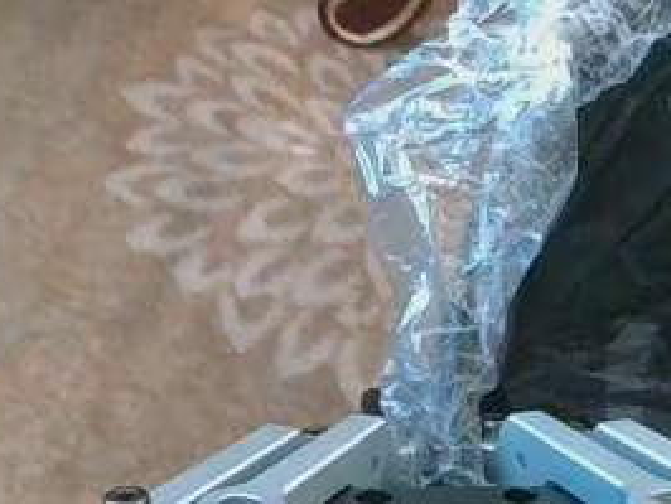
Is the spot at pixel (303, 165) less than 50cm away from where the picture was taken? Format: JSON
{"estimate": false}
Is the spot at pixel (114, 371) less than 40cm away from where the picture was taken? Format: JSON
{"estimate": false}
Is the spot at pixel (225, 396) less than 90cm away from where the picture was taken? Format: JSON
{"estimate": true}
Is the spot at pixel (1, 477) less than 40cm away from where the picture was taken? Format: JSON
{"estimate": false}
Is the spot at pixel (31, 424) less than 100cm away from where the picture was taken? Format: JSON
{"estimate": true}
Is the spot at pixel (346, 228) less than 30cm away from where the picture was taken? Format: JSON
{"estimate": false}
